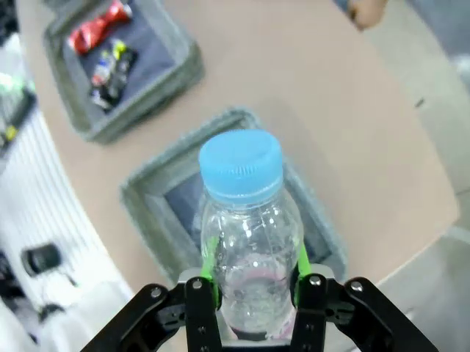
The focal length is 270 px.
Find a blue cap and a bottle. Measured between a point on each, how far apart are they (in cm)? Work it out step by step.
Blue cap: pixel (240, 160), depth ≈ 9.1 cm
Bottle: pixel (252, 236), depth ≈ 10.2 cm
Offset across the image ≈ 2.8 cm
Depth offset = 10.2 - 9.1 = 1.1 cm
Straight-line distance = √(offset across the image² + depth offset²) = √(2.8² + 1.1²) = 3.0 cm
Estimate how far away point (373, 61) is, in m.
0.387
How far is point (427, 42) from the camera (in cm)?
112.0
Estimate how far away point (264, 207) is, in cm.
10.0
